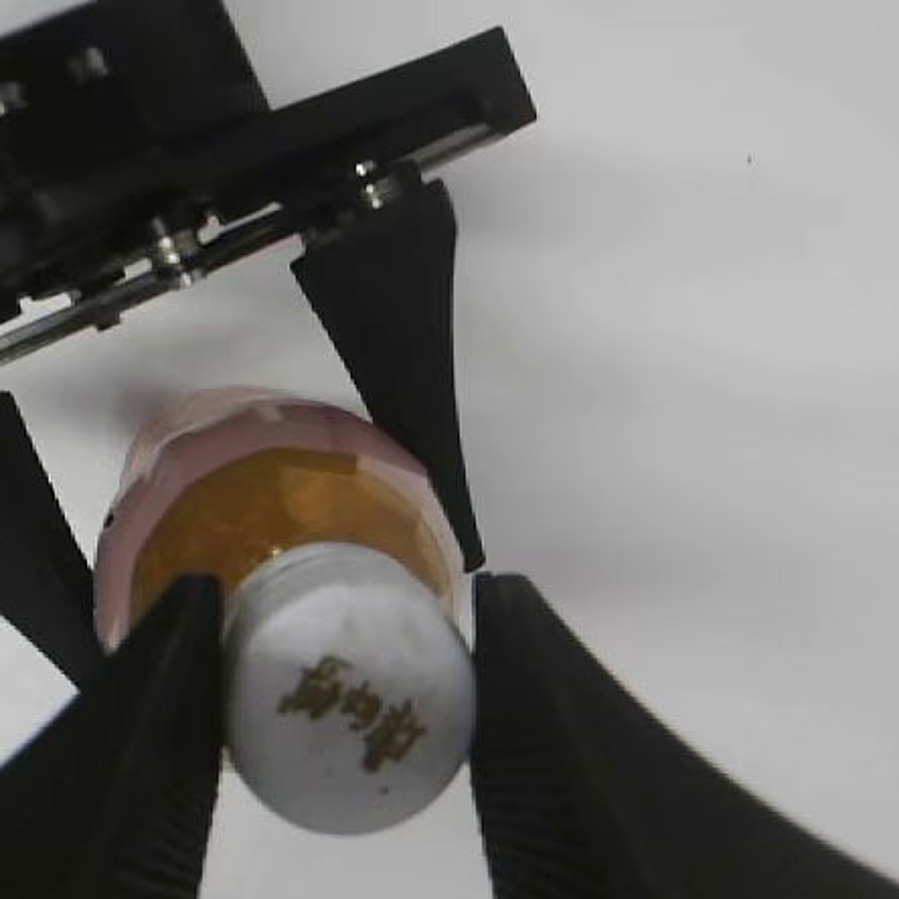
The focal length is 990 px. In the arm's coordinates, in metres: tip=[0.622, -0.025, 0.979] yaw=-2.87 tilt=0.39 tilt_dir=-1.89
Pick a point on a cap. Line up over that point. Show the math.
Cap: at (355, 699)
Where the gripper would land: (351, 657)
Offset right in the picture ≈ -0.003 m
Offset up in the picture ≈ -0.001 m
Picture right, in the arm's axes = (cos(yaw), sin(yaw)) = (cos(-2.87), sin(-2.87)) = (-0.963, -0.268)
Picture up, in the arm's axes = (-sin(yaw), cos(yaw)) = (0.268, -0.963)
Move = offset right · picture right + offset up · picture up = -0.003 · (-0.963, -0.268) + (-0.001) · (0.268, -0.963) = (0.003, 0.002) m
New position = tip + move = (0.622, -0.025) + (0.003, 0.002) = (0.625, -0.023) m
Length of the move = √(0.003² + 0.002²) = 0.004 m
Lined up to begin with (within 0.02 m)? 0.004 < 0.02, so yes
